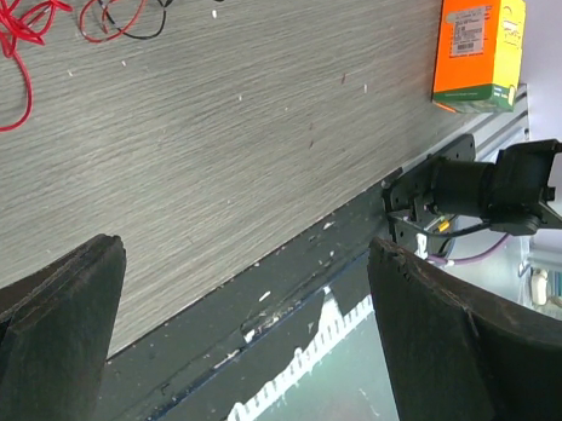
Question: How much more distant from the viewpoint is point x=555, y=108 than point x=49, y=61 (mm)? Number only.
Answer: 492

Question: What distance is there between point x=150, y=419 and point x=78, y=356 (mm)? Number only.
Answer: 253

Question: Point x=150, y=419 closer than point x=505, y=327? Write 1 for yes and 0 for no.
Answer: 0

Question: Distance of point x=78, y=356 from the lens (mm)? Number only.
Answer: 107

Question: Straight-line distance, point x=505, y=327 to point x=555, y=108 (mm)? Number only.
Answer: 788

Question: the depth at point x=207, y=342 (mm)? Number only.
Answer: 358

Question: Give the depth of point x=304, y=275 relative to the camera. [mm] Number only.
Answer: 428

